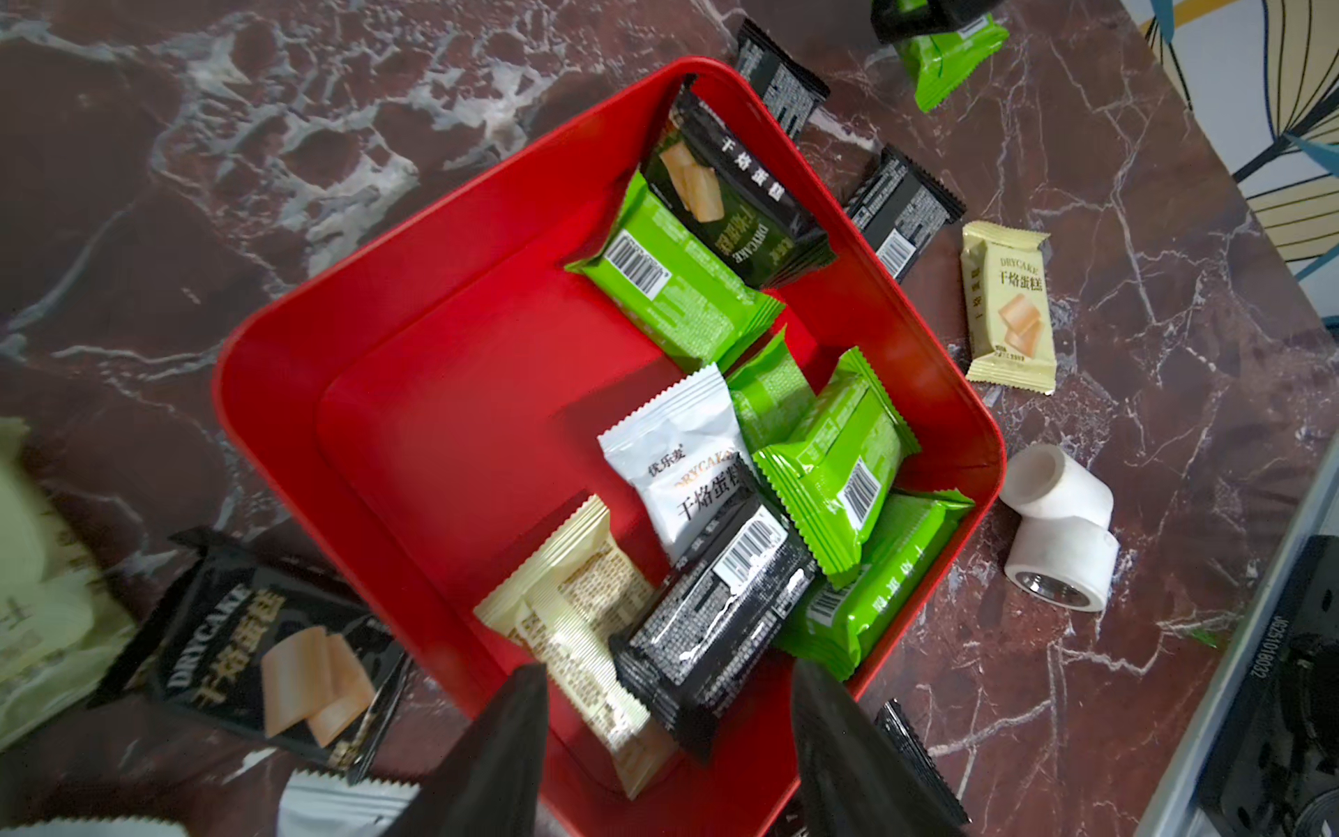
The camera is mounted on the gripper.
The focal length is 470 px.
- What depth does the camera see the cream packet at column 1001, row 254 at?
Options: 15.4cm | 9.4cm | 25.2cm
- 25.2cm
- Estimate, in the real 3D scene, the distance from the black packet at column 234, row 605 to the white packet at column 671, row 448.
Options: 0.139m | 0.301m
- 0.139m
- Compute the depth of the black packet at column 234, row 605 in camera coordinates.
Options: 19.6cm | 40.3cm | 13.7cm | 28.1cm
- 13.7cm
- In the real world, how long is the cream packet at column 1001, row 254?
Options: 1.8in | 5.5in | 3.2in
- 3.2in
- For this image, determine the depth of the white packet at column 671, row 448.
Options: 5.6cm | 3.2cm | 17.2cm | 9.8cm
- 17.2cm
